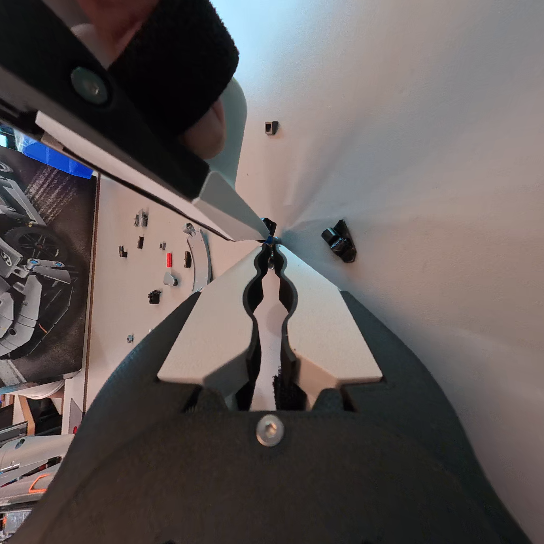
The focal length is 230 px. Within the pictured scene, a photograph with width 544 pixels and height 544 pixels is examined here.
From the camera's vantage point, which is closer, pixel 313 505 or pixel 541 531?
pixel 313 505

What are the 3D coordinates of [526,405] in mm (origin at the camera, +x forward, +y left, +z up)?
(81, -90, -48)

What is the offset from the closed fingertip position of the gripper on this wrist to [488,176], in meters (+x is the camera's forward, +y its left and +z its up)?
(-0.060, -0.086, 0.023)

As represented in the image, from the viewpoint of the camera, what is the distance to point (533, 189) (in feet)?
0.274

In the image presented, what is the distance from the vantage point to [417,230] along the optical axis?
0.346ft

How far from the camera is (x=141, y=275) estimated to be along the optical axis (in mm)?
294

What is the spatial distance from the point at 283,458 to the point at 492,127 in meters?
0.136

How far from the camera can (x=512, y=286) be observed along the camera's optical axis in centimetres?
8.5

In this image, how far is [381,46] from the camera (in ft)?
0.396

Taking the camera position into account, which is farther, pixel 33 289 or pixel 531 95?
pixel 33 289

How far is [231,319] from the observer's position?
0.082 metres

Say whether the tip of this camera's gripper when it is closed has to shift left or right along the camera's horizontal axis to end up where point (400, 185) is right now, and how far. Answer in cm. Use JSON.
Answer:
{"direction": "right", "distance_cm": 6.3}

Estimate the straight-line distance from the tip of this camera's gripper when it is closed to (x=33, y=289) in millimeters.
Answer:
470

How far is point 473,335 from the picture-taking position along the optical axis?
0.091m

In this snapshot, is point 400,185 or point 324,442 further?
point 400,185

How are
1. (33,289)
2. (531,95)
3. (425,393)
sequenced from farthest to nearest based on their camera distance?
1. (33,289)
2. (531,95)
3. (425,393)

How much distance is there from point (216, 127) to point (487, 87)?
0.363ft

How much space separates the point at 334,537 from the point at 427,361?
0.086 meters

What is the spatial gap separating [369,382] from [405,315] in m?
0.057

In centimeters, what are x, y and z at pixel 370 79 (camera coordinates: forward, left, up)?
(12.3, -5.3, 10.4)

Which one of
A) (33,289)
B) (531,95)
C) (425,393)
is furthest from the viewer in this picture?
(33,289)

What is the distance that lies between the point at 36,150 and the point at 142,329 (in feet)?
1.039

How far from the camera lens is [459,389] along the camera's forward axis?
93 millimetres

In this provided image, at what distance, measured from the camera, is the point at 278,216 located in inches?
6.21

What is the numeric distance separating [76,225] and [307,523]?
556 millimetres

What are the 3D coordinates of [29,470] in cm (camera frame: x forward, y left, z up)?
(20.8, 22.1, -18.1)

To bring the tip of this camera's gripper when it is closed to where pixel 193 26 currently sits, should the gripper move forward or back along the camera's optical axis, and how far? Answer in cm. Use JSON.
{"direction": "back", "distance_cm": 9.4}
